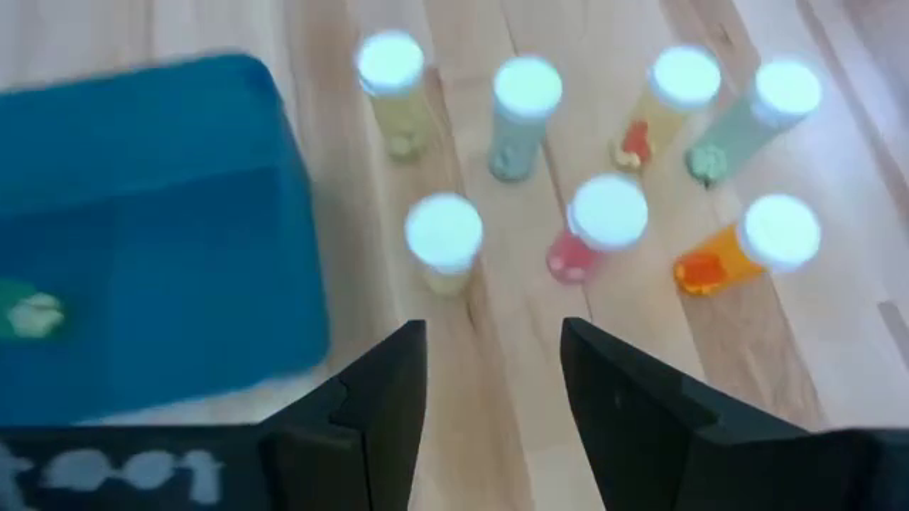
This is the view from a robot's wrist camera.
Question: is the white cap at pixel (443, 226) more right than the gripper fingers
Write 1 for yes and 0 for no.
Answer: 0

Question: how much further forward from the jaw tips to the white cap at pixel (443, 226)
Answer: Roughly 6.1 cm.

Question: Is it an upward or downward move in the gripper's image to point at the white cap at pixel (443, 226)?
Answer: Up.

